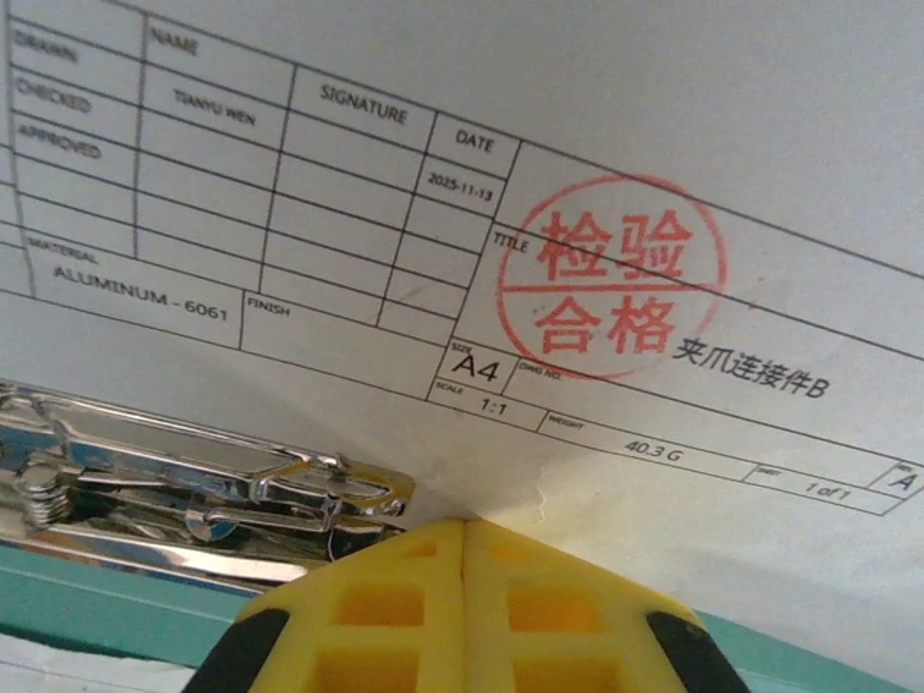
<question>Planning a pinch grasp: is the red round stamp near (617, 275) narrower than the 60 millimeters finger gap? Yes or no?</question>
<answer>Yes.</answer>
<question>Please identify which of the metal clip near (117, 487) and the red round stamp near (617, 275) is nearest the camera.</question>
<answer>The red round stamp.</answer>
